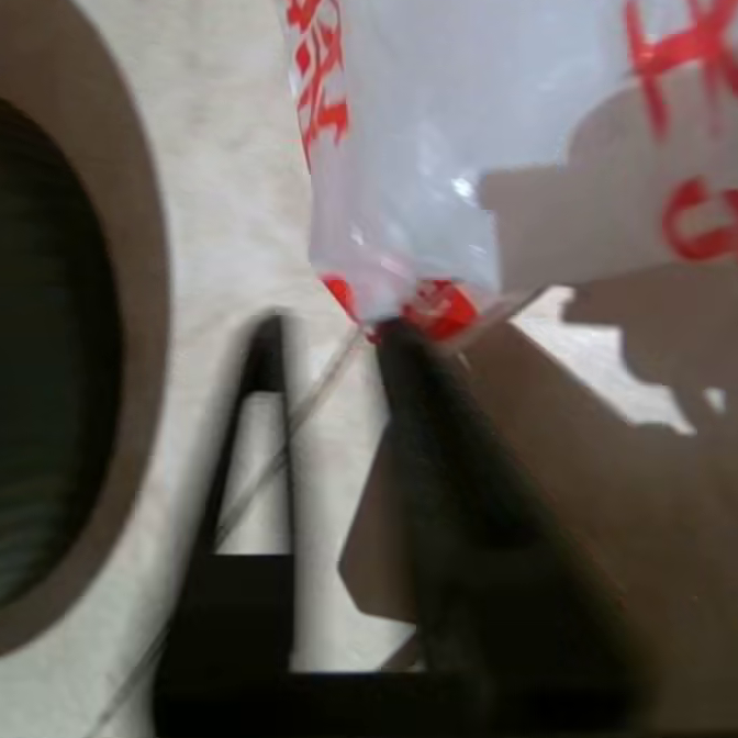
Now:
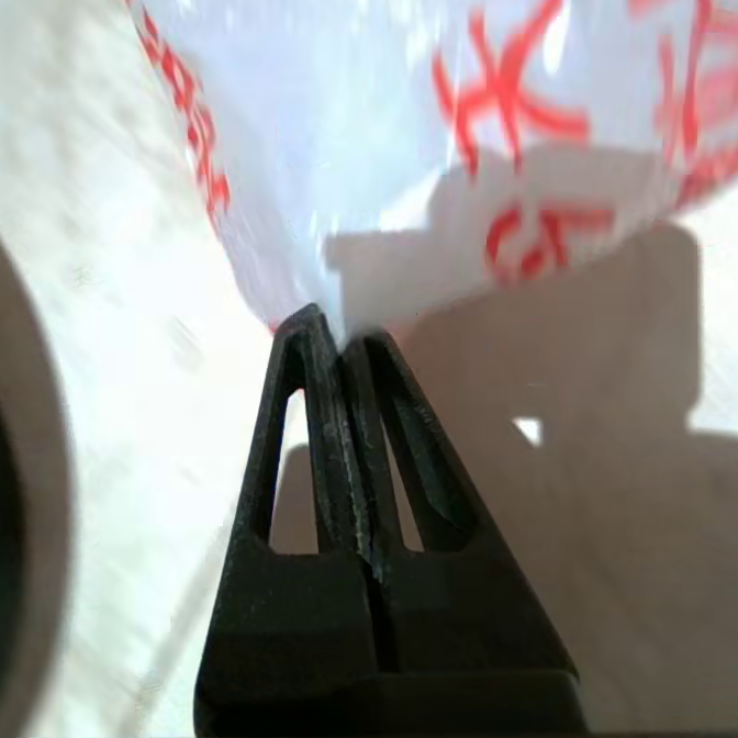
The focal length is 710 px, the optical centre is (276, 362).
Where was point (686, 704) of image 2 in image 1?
out of view
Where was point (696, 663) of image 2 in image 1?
out of view
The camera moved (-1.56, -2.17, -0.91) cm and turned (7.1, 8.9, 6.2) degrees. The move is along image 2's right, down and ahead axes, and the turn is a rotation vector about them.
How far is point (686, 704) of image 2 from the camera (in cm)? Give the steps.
Match in image 1: out of view, so can't triangulate
Estimated depth ~ 15.8 cm
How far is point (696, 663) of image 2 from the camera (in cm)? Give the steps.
Match in image 1: out of view, so can't triangulate
Estimated depth ~ 15.8 cm
